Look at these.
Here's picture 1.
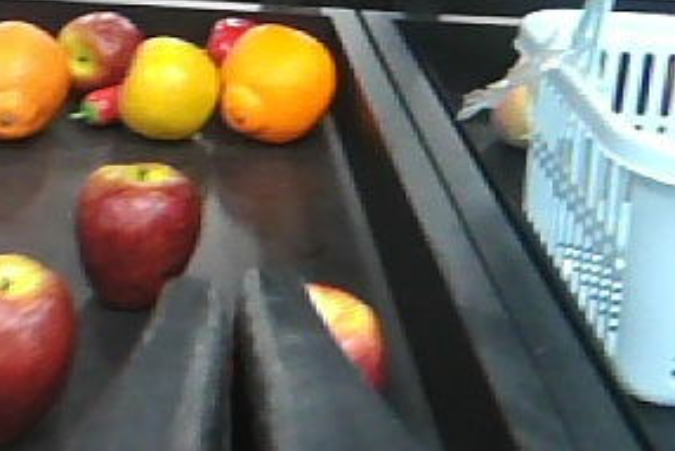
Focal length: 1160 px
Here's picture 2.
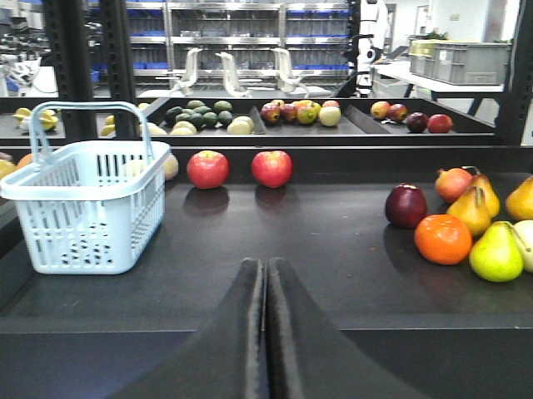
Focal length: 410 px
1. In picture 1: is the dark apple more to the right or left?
left
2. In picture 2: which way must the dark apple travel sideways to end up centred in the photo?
left
